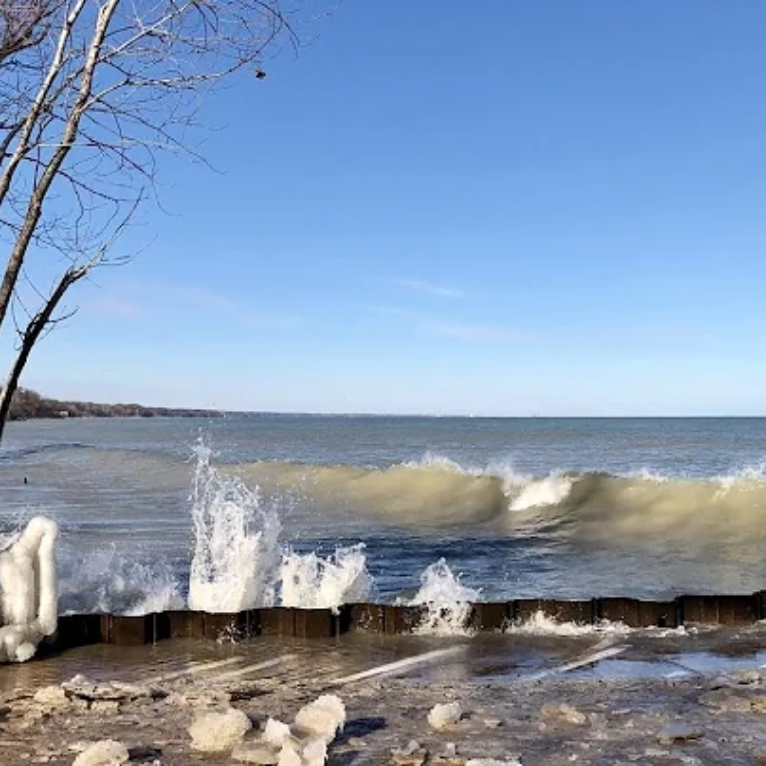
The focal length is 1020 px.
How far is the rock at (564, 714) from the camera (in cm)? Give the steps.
Endpoints: (541, 710), (587, 722)
Real size: about 27.7 cm
Apparent size = sqrt((587 - 541)^2 + (722 - 710)^2) = 48 px
Distance = focal length * real size / apparent size = 1020 * 27.7 / 48 = 588.6 cm
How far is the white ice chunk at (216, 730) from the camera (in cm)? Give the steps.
Endpoints: (188, 736), (252, 725)
Real size: about 33.6 cm
Apparent size = sqrt((252 - 188)^2 + (736 - 725)^2) = 65 px
Distance = focal length * real size / apparent size = 1020 * 33.6 / 65 = 527.3 cm
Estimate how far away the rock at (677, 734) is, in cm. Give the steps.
Endpoints: (656, 735), (701, 731)
Real size: about 24.5 cm
Apparent size = sqrt((701 - 656)^2 + (735 - 731)^2) = 45 px
Distance = focal length * real size / apparent size = 1020 * 24.5 / 45 = 555.3 cm
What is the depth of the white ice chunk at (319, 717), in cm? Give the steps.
Endpoints: (292, 719), (347, 719)
Real size: about 29.4 cm
Apparent size = 347 - 292 = 55 px
Distance = focal length * real size / apparent size = 1020 * 29.4 / 55 = 545.2 cm
